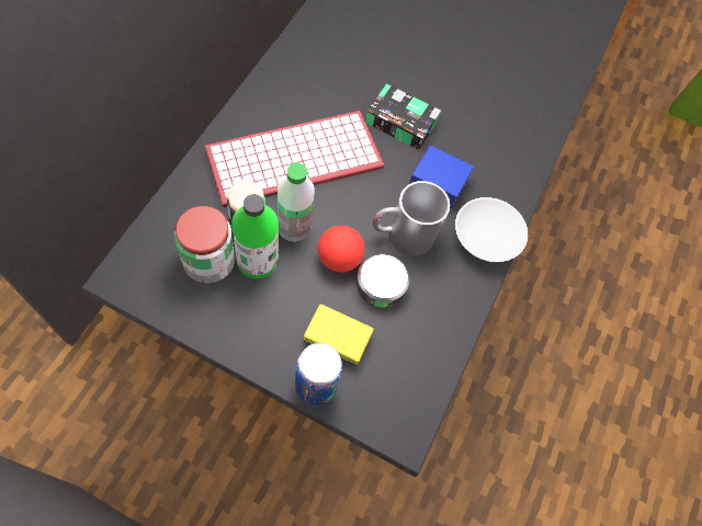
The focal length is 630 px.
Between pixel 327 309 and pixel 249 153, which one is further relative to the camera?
pixel 249 153

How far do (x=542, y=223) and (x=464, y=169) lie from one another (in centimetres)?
86.4

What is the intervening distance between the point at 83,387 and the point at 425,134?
3.431ft

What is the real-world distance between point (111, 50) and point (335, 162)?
0.48m

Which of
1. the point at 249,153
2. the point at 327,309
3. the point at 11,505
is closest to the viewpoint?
the point at 11,505

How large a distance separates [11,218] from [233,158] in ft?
1.40

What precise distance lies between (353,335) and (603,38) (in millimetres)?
879

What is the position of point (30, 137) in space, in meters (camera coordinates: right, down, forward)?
(-0.560, -0.219, 1.064)

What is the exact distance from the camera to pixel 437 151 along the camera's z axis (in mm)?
1125

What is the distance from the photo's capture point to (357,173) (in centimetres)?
113.5

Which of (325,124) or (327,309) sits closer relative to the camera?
(327,309)

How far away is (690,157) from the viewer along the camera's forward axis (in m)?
2.06

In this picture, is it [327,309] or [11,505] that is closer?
[11,505]

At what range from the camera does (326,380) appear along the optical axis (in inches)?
33.44

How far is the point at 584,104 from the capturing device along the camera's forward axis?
2.12 metres

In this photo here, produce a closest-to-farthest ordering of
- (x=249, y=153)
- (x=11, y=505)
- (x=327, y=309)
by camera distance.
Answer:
(x=11, y=505), (x=327, y=309), (x=249, y=153)

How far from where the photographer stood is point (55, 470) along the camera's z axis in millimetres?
1445

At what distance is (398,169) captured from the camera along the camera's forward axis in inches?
45.52

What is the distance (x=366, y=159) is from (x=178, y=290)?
41.1cm

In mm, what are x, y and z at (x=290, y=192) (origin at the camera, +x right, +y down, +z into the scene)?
(-93, -107, 948)

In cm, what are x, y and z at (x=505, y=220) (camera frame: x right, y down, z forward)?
(26.9, -7.4, 111.4)

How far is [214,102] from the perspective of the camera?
5.539 ft

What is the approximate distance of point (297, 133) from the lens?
3.763 ft
